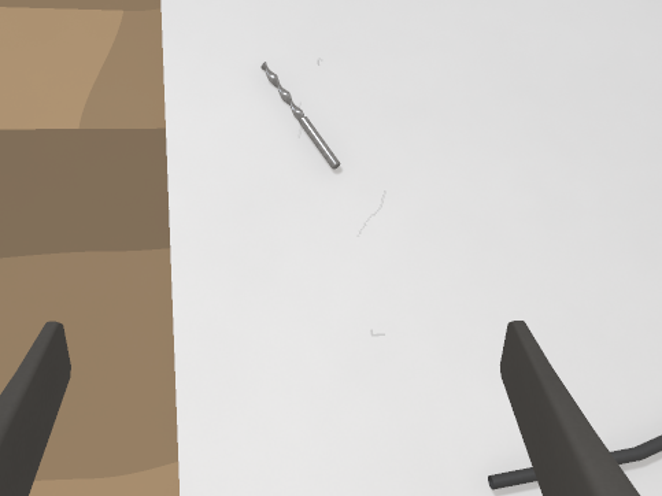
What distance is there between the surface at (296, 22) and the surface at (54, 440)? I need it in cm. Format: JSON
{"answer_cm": 17.1}
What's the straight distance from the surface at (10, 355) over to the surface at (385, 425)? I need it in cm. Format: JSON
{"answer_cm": 11.2}
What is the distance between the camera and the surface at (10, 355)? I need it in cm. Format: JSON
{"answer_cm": 21.0}
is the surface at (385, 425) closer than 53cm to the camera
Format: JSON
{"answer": true}
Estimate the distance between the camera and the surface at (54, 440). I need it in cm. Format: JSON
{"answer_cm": 20.2}
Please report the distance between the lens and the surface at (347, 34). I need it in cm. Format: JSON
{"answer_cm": 27.6}
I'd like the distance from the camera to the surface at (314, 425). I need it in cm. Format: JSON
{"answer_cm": 21.3}
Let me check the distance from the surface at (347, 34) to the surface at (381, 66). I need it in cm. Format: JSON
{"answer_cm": 1.9}
